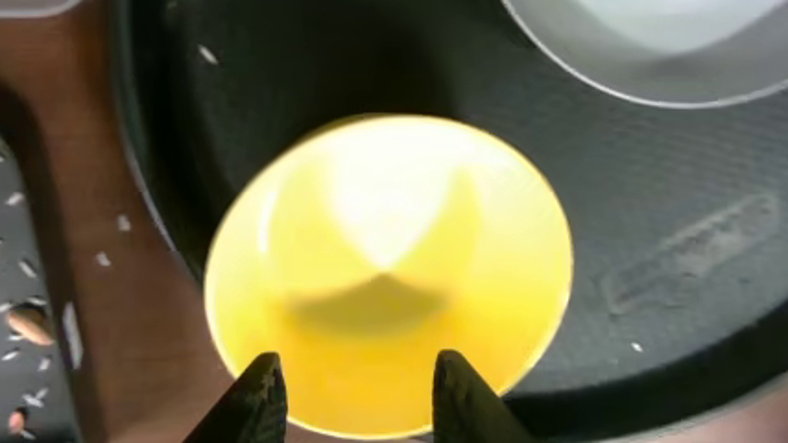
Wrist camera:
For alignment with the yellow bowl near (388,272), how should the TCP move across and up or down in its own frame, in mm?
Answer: 10 mm right; 70 mm down.
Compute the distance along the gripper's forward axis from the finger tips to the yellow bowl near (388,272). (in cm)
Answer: 12.8 cm.
